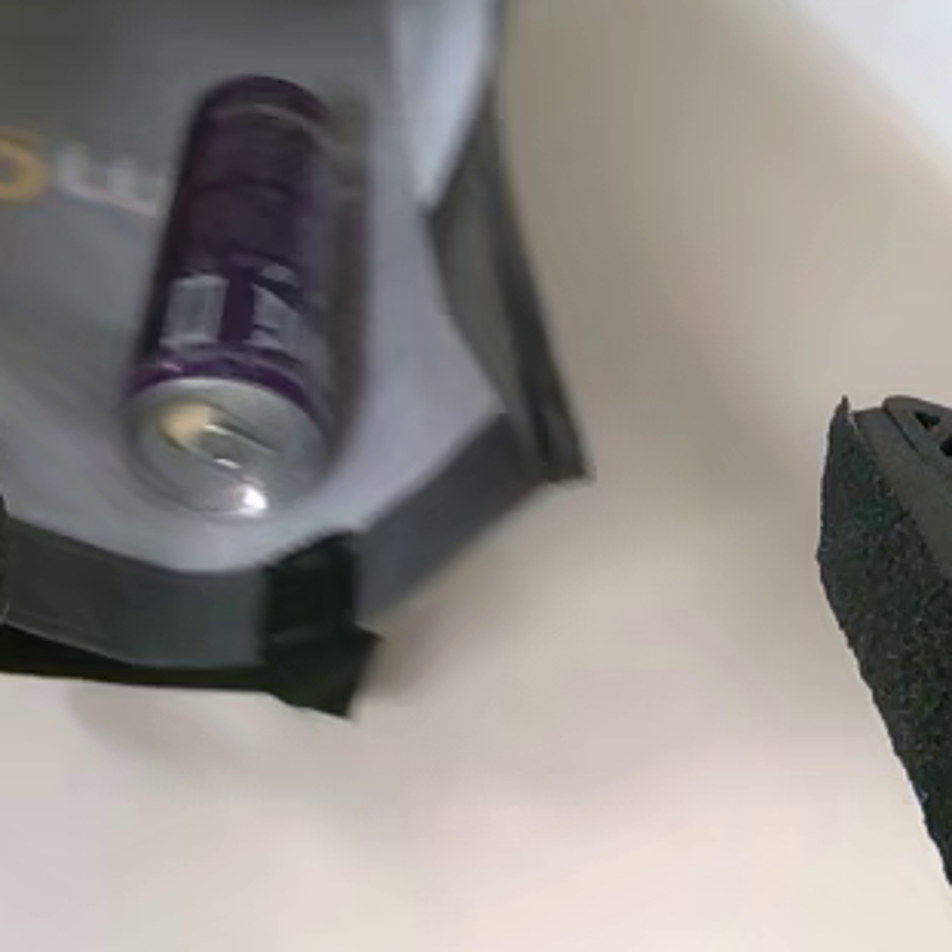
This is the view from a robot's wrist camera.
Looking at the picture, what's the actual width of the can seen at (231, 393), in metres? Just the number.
0.052
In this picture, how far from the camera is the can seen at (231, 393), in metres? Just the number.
0.313
